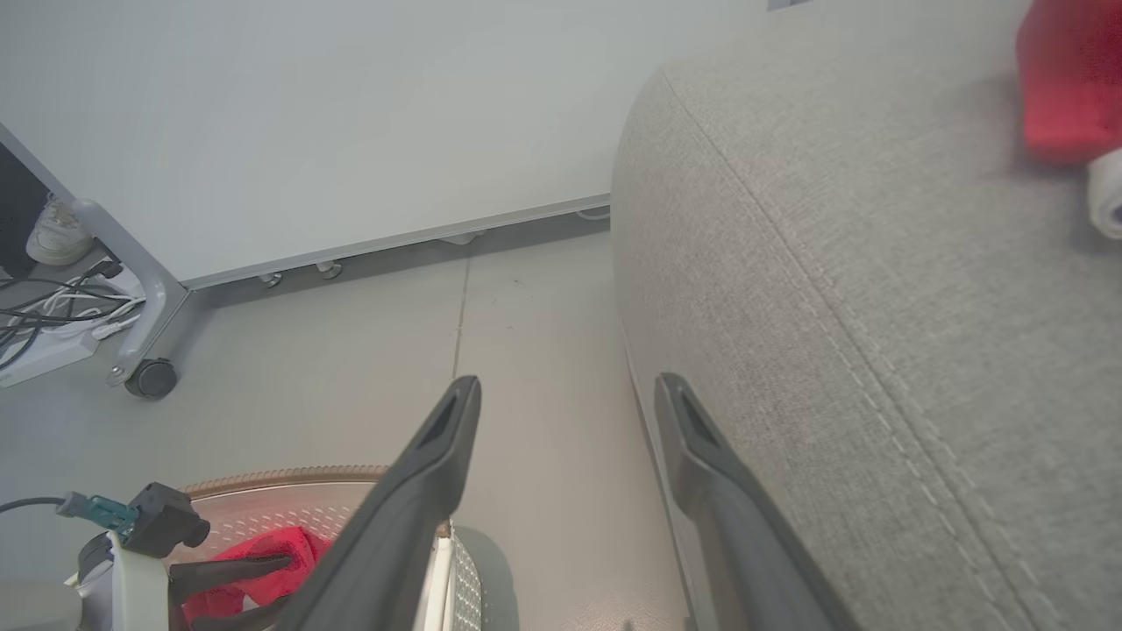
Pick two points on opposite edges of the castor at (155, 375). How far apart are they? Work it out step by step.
Real size ~ 6.3 cm
Edge pixels: (140, 396), (168, 360)
Size in pixels = sqrt((168 - 140)**2 + (396 - 360)**2) = 46 px
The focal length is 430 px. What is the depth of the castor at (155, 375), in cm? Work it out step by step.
Depth = focal length * real size / size in pixels = 430 * 6.3 / 46 = 58.9 cm
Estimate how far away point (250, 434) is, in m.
0.571
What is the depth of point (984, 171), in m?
0.124
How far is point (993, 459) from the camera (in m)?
0.090
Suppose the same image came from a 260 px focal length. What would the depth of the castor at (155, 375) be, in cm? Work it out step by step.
Depth = focal length * real size / size in pixels = 260 * 6.3 / 46 = 35.6 cm
